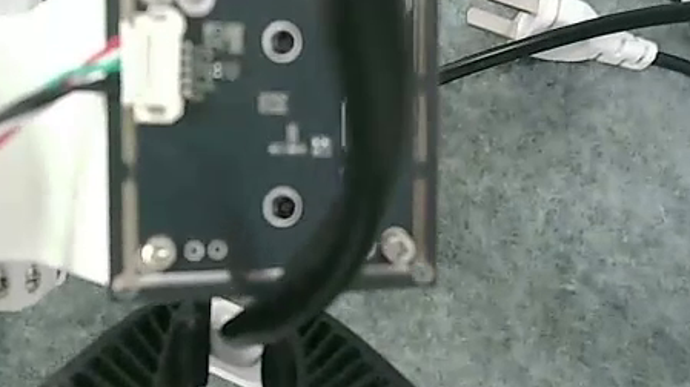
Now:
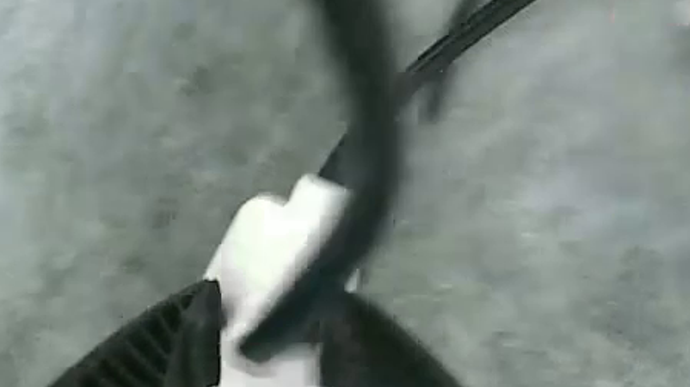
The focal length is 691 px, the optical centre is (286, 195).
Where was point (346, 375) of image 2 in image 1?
on the gripper
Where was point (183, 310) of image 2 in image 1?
on the gripper
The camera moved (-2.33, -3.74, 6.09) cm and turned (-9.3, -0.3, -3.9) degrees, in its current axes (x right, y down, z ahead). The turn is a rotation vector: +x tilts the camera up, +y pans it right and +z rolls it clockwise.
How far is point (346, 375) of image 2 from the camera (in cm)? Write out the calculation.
Match in image 1: it moves with the camera, so can't triangulate
Estimated depth ≈ 10.4 cm
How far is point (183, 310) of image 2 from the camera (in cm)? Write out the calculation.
Match in image 1: it moves with the camera, so can't triangulate
Estimated depth ≈ 11.6 cm
